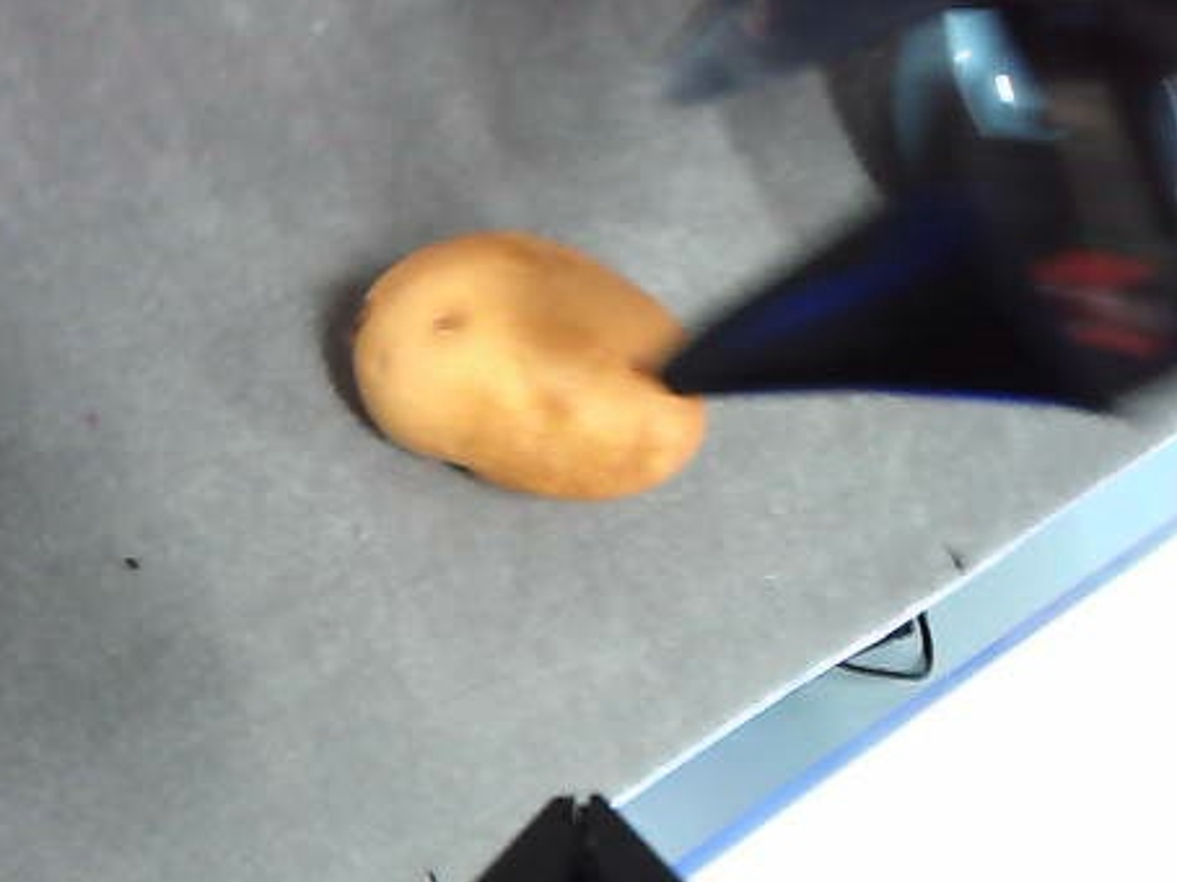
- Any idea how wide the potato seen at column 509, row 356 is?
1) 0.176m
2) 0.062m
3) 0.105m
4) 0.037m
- 2
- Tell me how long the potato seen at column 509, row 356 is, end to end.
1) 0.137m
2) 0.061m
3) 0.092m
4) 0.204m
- 3
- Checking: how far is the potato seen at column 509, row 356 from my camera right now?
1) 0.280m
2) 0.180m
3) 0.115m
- 1
